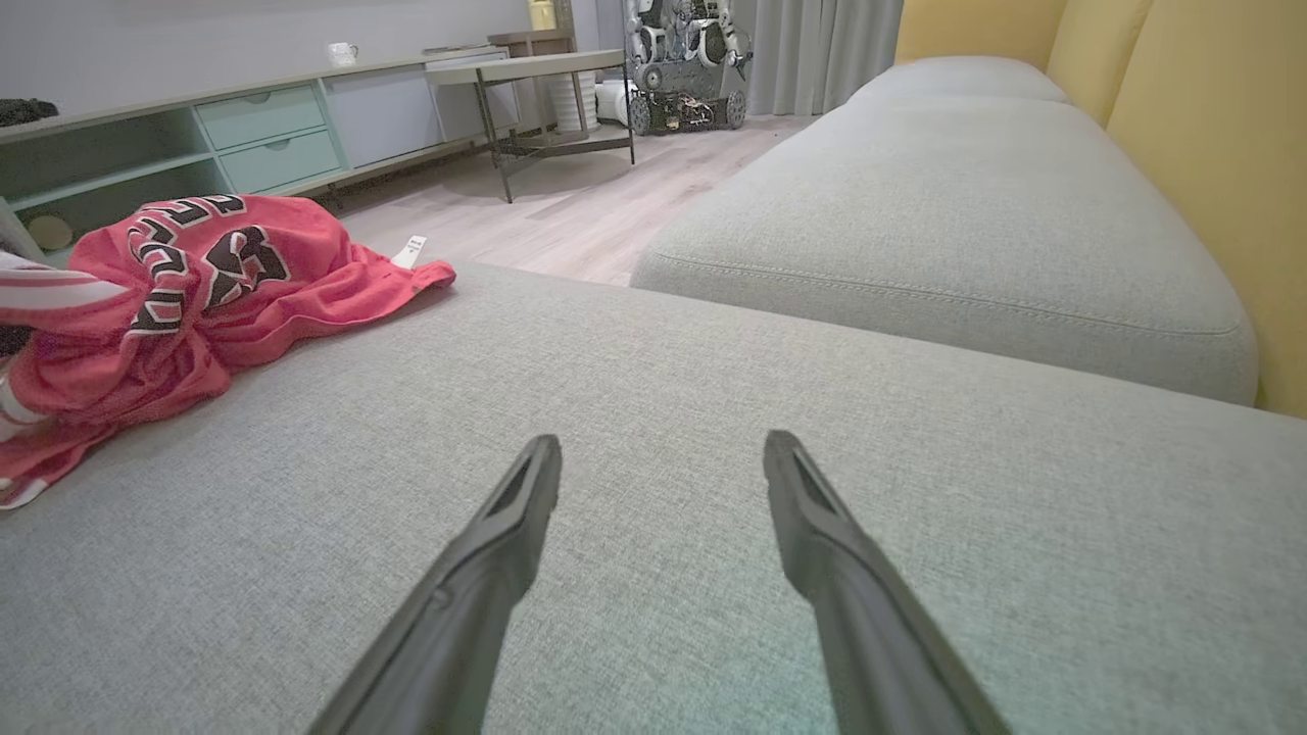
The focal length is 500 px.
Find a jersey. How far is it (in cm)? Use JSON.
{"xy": [203, 276], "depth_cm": 27.0}
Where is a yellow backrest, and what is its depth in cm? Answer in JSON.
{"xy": [1204, 152], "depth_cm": 56.8}
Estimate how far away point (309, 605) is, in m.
0.168
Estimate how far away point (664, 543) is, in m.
0.174
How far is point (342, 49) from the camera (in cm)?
191.9
